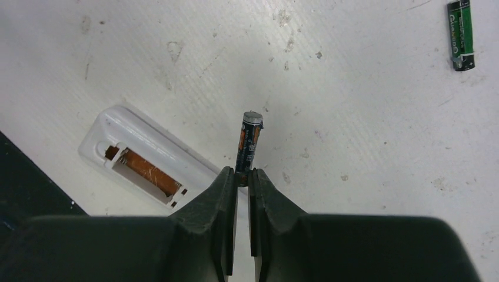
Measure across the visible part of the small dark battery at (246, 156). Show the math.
Physical size ≈ 4.2 cm
Edge pixels: (242, 186), (254, 112)
Size in the image = sqrt((254 - 242)^2 + (186 - 112)^2) = 75 px
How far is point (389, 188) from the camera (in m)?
0.200
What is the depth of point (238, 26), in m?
0.163
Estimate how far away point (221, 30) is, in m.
0.164
